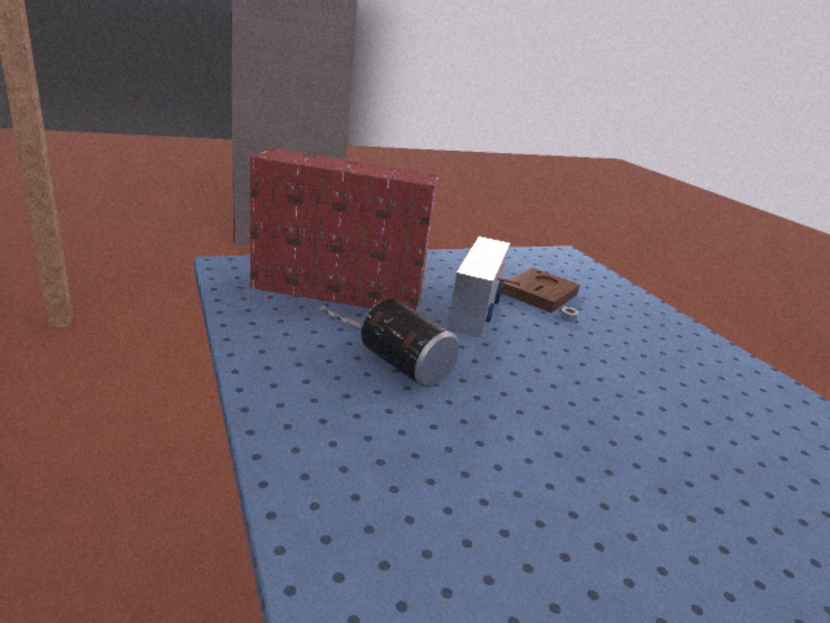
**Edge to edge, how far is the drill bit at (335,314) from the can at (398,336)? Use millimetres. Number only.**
28

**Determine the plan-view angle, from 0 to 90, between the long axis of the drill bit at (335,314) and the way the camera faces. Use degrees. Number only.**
57

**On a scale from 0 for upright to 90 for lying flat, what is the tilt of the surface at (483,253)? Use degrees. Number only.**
90

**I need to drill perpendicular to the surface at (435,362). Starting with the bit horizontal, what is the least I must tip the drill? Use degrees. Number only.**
0

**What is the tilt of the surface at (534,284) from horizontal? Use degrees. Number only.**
6

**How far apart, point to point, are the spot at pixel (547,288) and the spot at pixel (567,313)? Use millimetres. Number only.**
78

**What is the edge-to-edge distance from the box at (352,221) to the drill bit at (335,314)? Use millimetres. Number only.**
30

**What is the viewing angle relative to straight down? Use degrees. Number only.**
64

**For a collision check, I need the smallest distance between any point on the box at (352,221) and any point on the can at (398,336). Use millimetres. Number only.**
83

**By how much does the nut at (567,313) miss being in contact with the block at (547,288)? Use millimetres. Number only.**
13

